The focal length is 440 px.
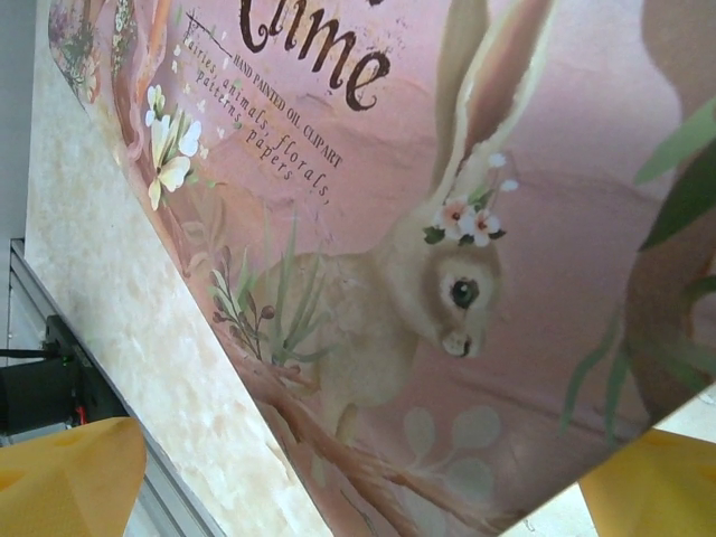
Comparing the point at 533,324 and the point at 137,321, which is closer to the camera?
the point at 533,324

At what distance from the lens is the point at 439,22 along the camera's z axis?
6.7cm

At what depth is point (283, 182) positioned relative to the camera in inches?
3.66

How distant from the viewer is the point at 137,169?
0.14m

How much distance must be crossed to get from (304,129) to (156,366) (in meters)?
0.30

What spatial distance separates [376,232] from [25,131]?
2.291 ft

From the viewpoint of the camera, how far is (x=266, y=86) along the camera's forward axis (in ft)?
0.31

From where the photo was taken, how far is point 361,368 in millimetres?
80

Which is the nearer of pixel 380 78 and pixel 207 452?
pixel 380 78

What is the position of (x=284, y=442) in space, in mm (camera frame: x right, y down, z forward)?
(-16, 37, 96)

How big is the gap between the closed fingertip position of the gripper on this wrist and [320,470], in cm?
1.1

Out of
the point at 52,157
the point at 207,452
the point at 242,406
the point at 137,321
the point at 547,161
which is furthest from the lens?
the point at 52,157

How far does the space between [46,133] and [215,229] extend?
51.3 cm

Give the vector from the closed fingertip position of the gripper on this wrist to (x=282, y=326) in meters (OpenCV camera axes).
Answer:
(-0.017, -0.024, 0.001)

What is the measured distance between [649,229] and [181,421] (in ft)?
1.05

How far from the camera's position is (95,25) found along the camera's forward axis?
15.6cm

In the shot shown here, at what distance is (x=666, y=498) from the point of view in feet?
0.23

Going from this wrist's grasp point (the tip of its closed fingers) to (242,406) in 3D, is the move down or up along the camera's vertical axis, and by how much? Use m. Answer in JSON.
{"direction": "down", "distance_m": 0.043}

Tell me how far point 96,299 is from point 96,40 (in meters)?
0.31

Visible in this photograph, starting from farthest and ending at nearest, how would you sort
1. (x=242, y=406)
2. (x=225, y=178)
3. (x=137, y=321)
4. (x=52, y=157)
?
(x=52, y=157), (x=137, y=321), (x=242, y=406), (x=225, y=178)

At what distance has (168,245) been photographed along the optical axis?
12.8cm

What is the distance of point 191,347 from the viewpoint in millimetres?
292

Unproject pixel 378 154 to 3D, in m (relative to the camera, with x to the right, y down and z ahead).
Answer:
(0.004, -0.020, 0.076)

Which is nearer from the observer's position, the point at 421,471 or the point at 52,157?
the point at 421,471

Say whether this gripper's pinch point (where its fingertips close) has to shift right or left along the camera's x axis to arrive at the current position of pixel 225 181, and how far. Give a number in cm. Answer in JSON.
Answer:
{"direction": "left", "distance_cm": 3.3}

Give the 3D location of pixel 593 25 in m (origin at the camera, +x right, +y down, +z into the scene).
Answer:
(0.028, -0.030, 0.053)

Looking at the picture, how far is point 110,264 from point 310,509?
0.28 metres
